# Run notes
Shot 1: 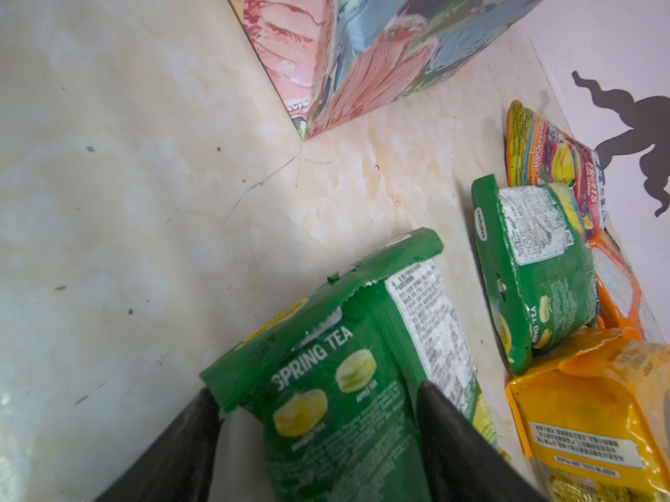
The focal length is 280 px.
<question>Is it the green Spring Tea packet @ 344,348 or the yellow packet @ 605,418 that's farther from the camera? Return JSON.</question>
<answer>{"answer": "yellow packet"}</answer>
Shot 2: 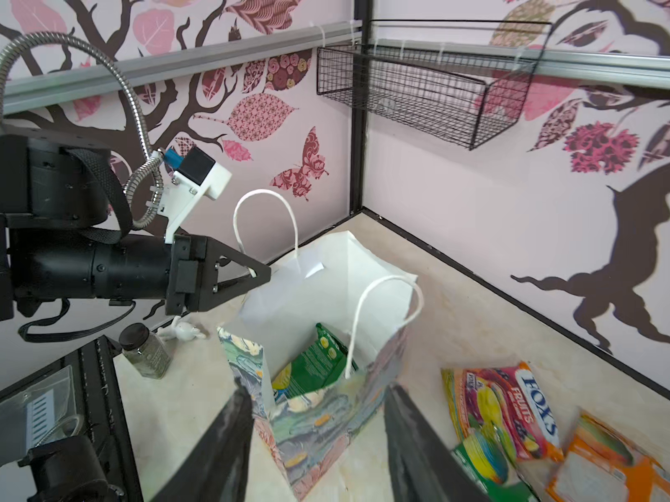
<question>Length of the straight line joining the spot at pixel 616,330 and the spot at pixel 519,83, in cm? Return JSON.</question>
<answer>{"answer_cm": 45.2}</answer>
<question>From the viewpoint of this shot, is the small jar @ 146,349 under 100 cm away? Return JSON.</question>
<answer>{"answer": true}</answer>
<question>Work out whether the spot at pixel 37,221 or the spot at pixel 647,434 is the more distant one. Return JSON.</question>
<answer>{"answer": "spot at pixel 647,434"}</answer>
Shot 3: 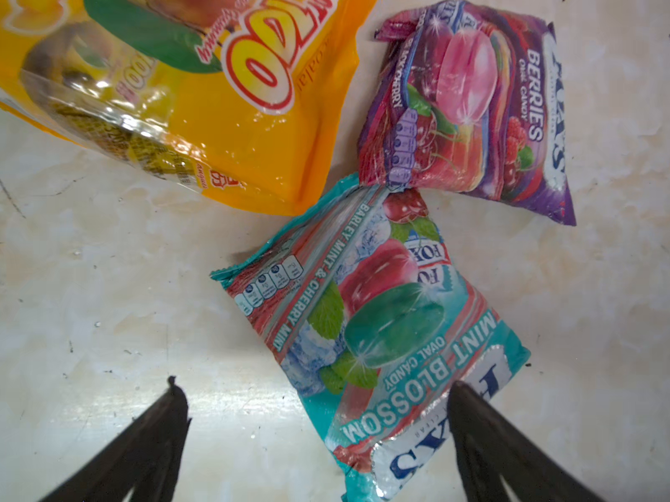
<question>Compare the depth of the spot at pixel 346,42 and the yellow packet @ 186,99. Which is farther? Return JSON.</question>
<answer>{"answer": "spot at pixel 346,42"}</answer>
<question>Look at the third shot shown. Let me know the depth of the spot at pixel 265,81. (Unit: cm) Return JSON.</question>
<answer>{"answer_cm": 11.0}</answer>
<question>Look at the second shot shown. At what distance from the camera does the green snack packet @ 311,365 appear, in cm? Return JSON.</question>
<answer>{"answer_cm": 44.3}</answer>
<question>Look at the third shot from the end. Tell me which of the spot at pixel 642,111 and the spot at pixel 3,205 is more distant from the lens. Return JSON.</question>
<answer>{"answer": "spot at pixel 642,111"}</answer>
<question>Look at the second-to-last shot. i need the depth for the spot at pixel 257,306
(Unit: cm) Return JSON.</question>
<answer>{"answer_cm": 33.5}</answer>
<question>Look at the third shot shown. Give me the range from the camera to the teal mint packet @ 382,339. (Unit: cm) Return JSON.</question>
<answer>{"answer_cm": 14.5}</answer>
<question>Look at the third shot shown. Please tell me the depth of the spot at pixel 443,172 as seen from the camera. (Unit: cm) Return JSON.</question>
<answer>{"answer_cm": 15.6}</answer>
